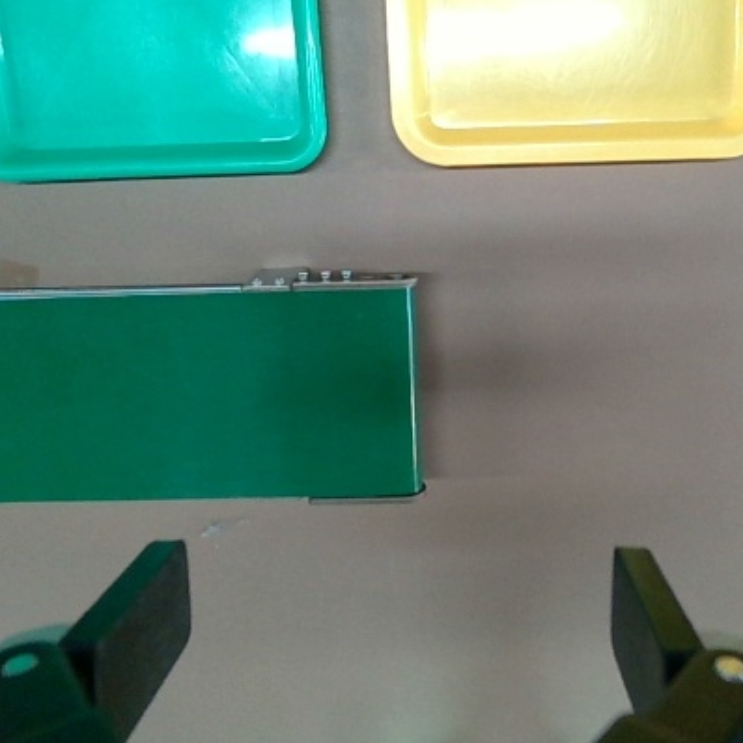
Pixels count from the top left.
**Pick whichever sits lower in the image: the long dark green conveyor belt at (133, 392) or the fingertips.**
The fingertips are lower in the image.

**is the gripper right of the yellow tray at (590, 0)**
No.

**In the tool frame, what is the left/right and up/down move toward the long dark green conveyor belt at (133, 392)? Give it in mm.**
Move the gripper 205 millimetres left and 40 millimetres down.

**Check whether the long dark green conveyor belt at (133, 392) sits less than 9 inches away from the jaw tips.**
No.

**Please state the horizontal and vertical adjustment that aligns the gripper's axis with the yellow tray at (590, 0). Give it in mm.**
The sideways and vertical offset from the gripper's axis to the yellow tray at (590, 0) is 107 millimetres right and 226 millimetres up.

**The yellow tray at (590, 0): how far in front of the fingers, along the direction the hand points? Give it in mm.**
The yellow tray at (590, 0) is 357 millimetres ahead.

